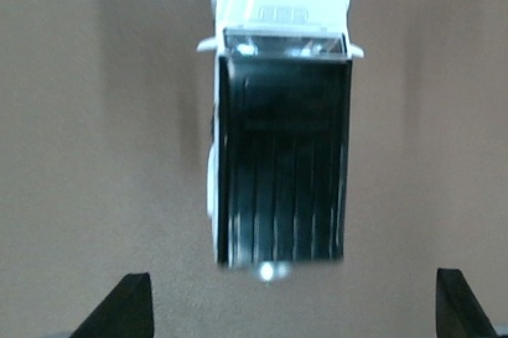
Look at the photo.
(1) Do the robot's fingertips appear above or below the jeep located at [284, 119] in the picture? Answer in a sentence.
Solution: The robot's fingertips appear below the jeep located at [284, 119] in the picture.
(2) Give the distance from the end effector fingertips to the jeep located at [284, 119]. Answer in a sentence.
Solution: Right now, the jeep located at [284, 119] is 6.1 centimetres from the gripper tips.
